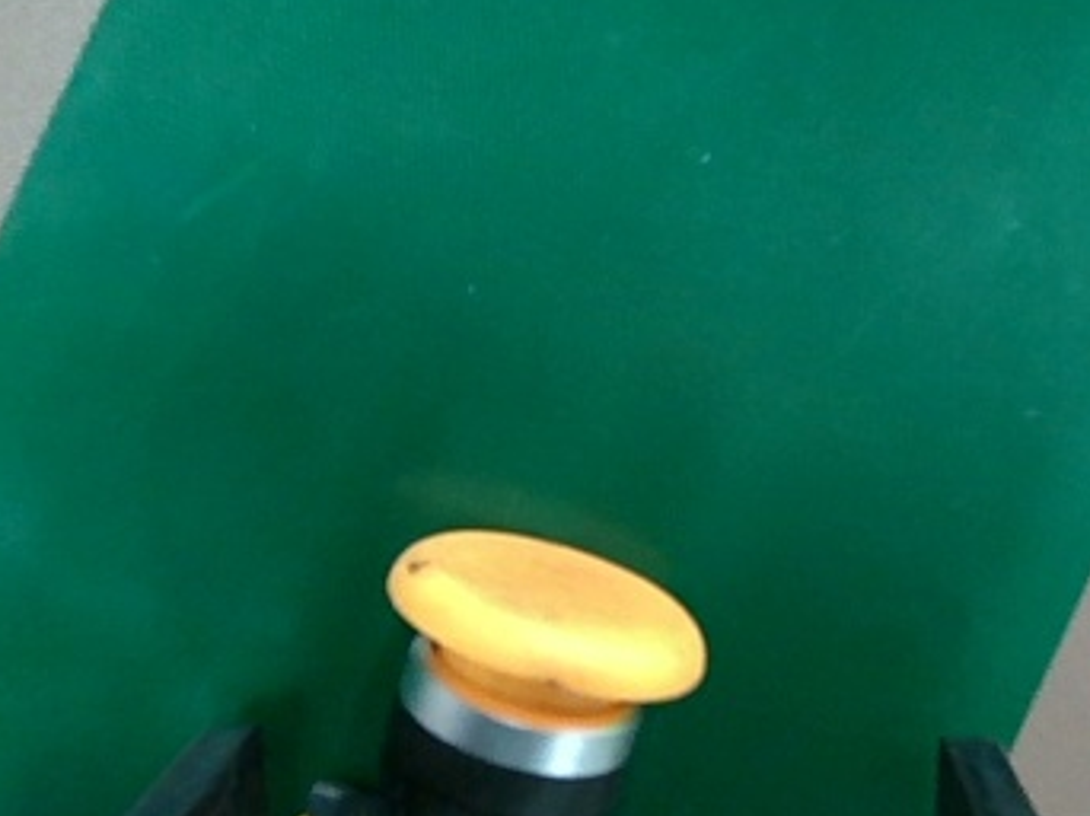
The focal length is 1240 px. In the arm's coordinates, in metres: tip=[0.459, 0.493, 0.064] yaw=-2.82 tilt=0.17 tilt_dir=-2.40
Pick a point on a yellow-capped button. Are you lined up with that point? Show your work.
Yellow-capped button: pixel (540, 626)
Going straight down, the gripper lands at: (612, 775)
Offset right in the image: about -0.010 m
Offset up in the image: about 0.028 m
Image right, in the arm's axes = (cos(yaw), sin(yaw)) = (cos(-2.82), sin(-2.82)) = (-0.949, -0.316)
Image up, in the arm's axes = (-sin(yaw), cos(yaw)) = (0.316, -0.949)
Move = offset right * image right + offset up * image up = -0.010 * (-0.949, -0.316) + 0.028 * (0.316, -0.949) = (0.018, -0.023) m
Goal = tip + move = (0.459, 0.493) + (0.018, -0.023) = (0.477, 0.470) m
Distance to move = sqrt(0.018^2 + (-0.023)^2) = 0.029 m
Lined up (within 0.02 m)? 0.029 >= 0.02, so no
